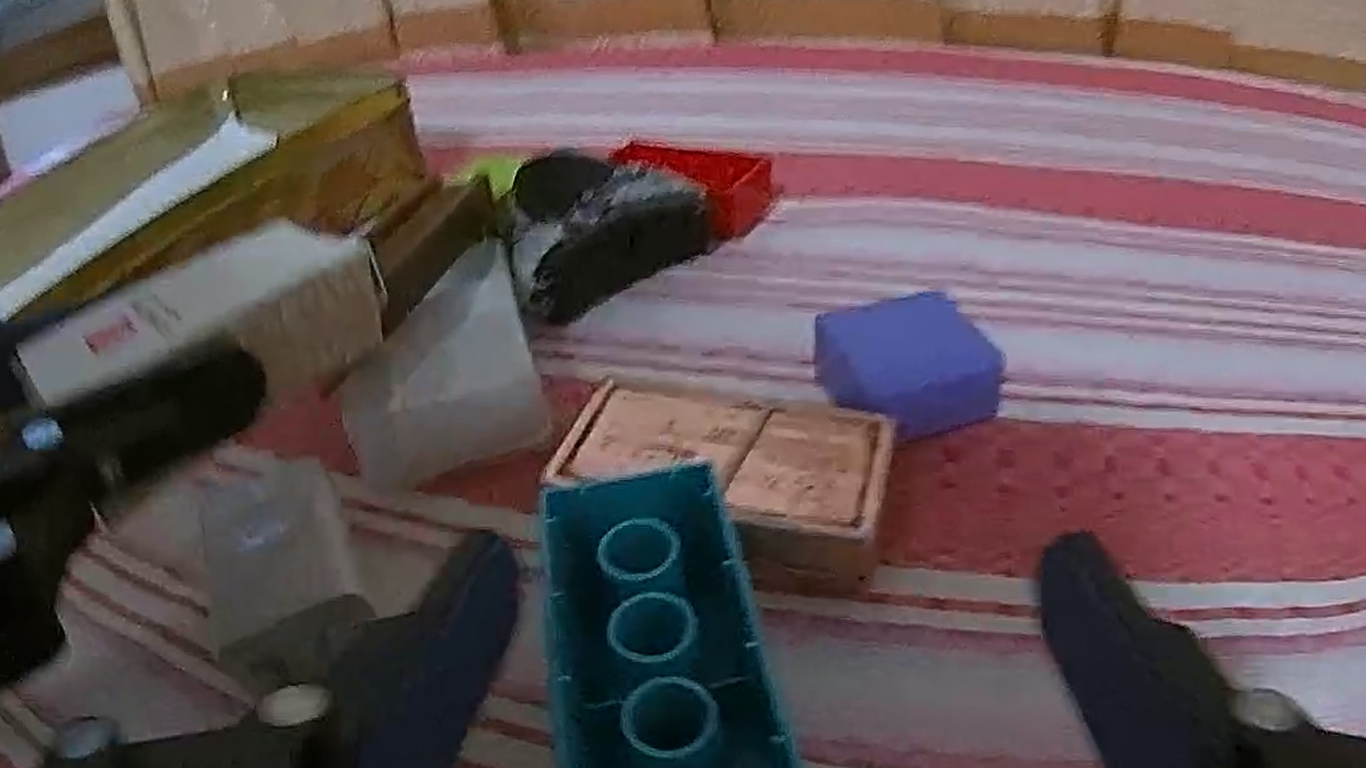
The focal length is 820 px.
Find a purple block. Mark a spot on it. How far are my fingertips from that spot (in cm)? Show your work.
Where the fingertips would meet: pixel (782, 548), depth ≈ 12.9 cm
Purple block: pixel (906, 365), depth ≈ 20.0 cm
Ahead = object depth - fingertip depth = 20.0 - 12.9 = 7.1 cm
Right of the fingertips ≈ 3.1 cm
Down from the fingertips ≈ -2.6 cm
Total distance = √(ahead² + right² + down²) = √(7.1² + 3.1² + (-2.6)²) = 8.2 cm
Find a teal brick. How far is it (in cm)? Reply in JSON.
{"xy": [667, 670], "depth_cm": 11.1}
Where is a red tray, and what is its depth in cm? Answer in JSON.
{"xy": [700, 177], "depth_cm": 29.9}
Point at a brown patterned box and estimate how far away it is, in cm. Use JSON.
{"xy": [753, 471], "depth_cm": 17.4}
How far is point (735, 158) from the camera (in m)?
0.304
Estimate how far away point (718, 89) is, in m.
0.443
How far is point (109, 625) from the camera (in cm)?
14.6
